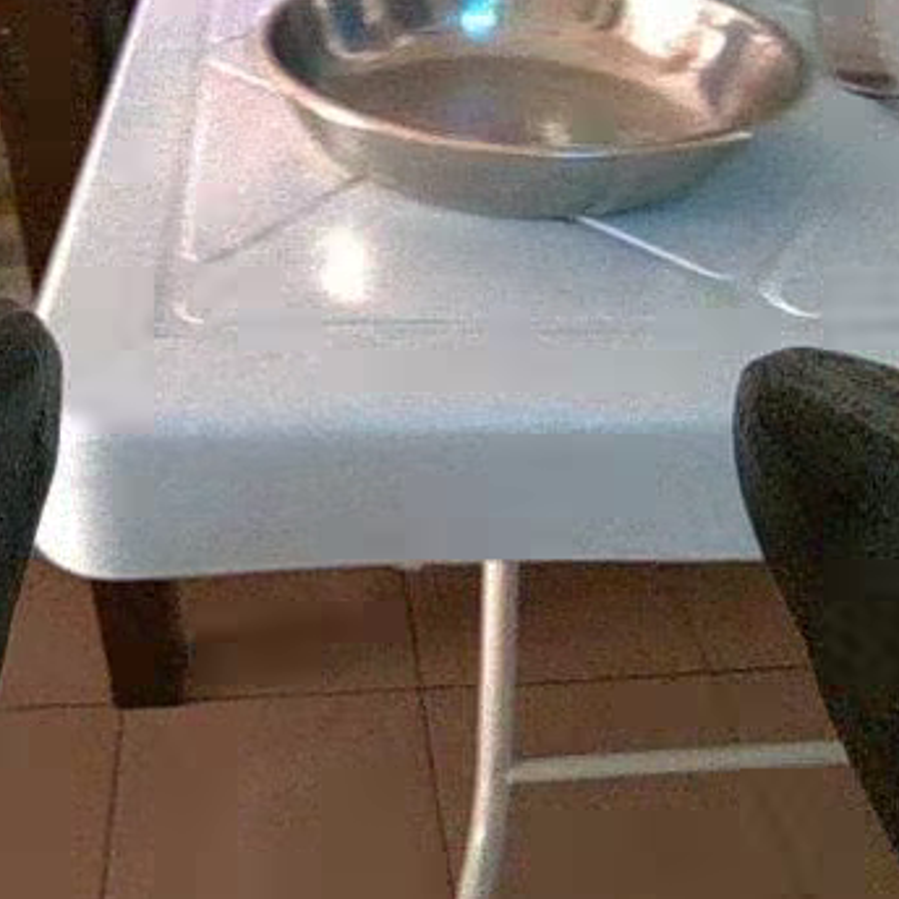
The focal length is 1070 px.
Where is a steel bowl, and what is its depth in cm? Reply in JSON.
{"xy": [492, 87], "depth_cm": 34.5}
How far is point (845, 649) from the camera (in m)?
0.082
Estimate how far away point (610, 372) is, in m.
0.223
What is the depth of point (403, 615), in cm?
103.9
